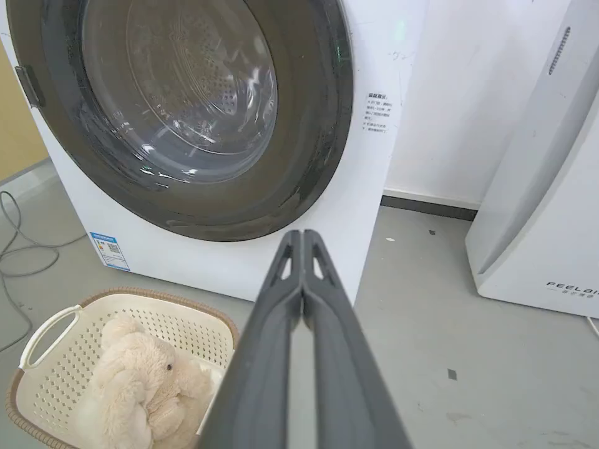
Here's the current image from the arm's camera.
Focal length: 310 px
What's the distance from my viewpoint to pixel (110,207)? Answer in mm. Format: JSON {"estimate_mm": 606}
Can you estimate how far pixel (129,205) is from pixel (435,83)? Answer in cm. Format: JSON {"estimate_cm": 76.8}
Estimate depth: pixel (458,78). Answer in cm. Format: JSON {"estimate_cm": 75.8}
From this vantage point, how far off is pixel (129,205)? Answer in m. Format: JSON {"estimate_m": 0.543}
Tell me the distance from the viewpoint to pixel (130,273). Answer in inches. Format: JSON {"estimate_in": 30.6}
